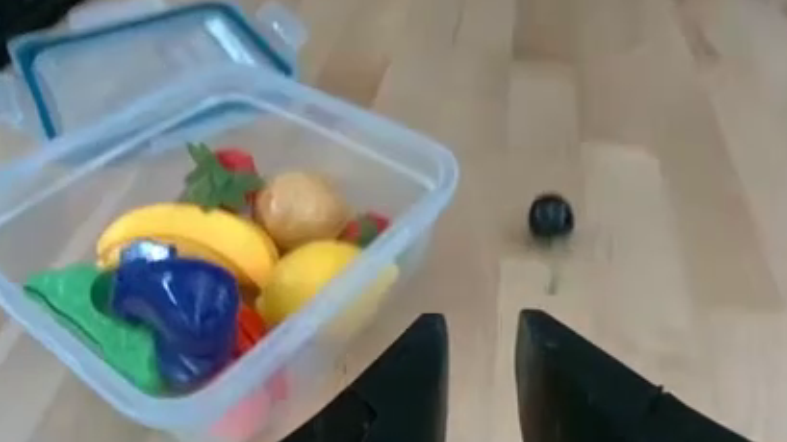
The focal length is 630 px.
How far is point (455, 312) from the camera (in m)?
0.302
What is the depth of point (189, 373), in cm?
23.7
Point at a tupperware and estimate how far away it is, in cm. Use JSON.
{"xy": [226, 110], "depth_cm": 37.1}
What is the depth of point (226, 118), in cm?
37.4
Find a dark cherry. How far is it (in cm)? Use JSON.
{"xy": [551, 216], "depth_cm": 32.9}
